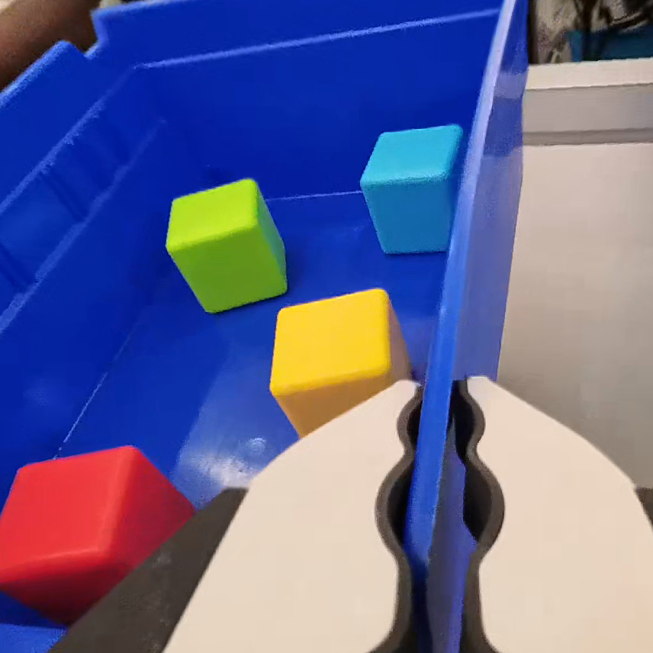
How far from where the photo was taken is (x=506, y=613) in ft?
0.219

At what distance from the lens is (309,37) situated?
0.322 metres

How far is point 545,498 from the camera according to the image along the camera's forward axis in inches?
3.36

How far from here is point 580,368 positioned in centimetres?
29.5

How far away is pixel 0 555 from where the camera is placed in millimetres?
194

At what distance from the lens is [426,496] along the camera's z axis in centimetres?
10.8

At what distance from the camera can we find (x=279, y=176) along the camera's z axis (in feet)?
1.220

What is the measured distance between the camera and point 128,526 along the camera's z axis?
0.194 metres
